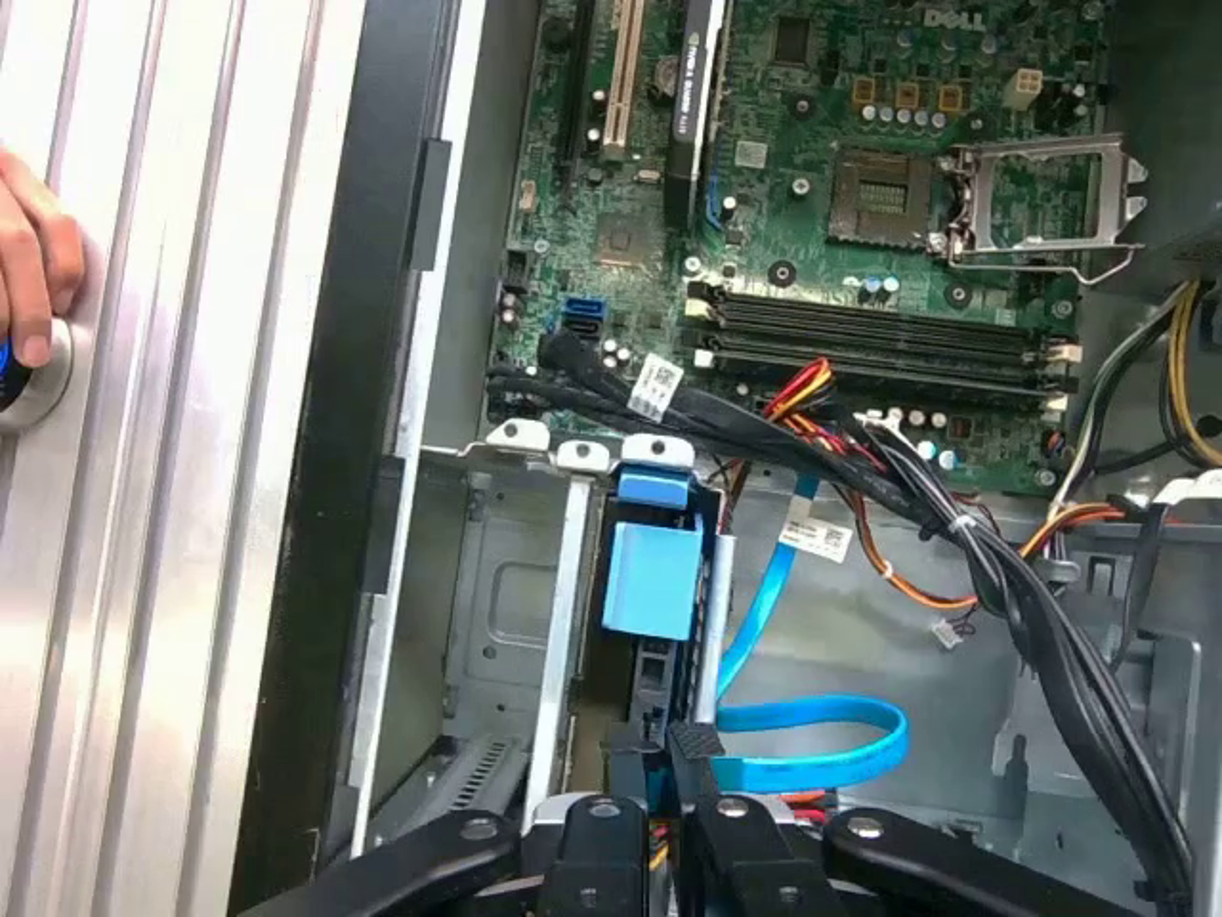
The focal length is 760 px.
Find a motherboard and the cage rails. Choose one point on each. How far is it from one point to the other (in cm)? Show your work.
Motherboard: pixel (860, 213), depth: about 32.4 cm
Cage rails: pixel (560, 640), depth: about 18.6 cm
Difference in the image plane: about 19.4 cm
Depth difference = 32.4 - 18.6 = 13.8 cm
Total distance = sqrt(difference in the image plane^2 + depth difference^2) = sqrt(19.4^2 + 13.8^2) = 23.8 cm
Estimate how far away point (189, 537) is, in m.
0.354
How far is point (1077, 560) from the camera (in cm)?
28.3
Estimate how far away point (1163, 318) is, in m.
0.305
